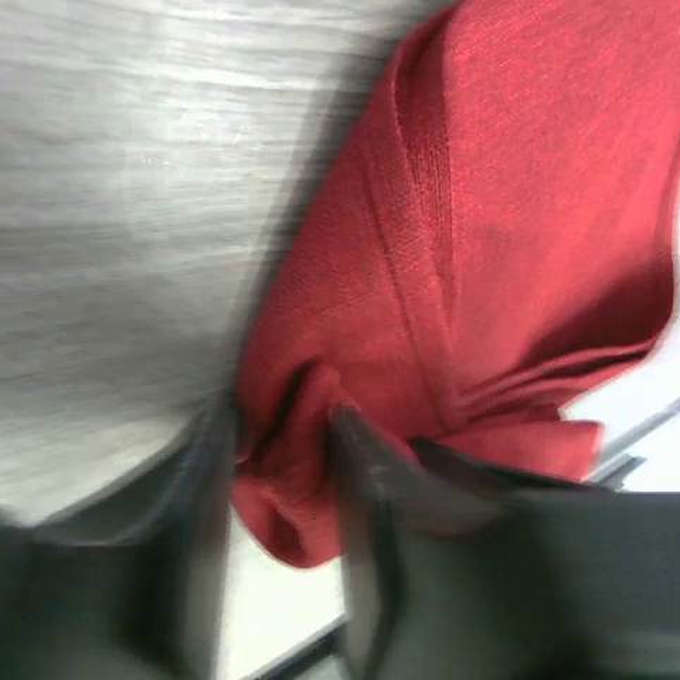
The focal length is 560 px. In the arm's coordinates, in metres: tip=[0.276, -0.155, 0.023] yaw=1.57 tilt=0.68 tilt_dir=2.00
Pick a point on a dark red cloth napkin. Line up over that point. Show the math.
Dark red cloth napkin: pixel (478, 272)
Going straight down, the gripper lands at: (282, 411)
Gap right in the picture ≈ 0.088 m
Gap up in the picture ≈ 0.011 m
Picture right, in the arm's axes = (cos(yaw), sin(yaw)) = (cos(1.57), sin(1.57)) = (0.001, 1.000)
Picture up, in the arm's axes = (-sin(yaw), cos(yaw)) = (-1.000, 0.001)
Move = gap right × picture right + gap up × picture up = 0.088 × (0.001, 1.000) + 0.011 × (-1.000, 0.001) = (-0.011, 0.088) m
Goal = tip + move = (0.276, -0.155) + (-0.011, 0.088) = (0.265, -0.067) m
Length of the move = √((-0.011)² + 0.088²) = 0.089 m
Lined up already (within 0.02 m)? 0.089 ≥ 0.02, so no
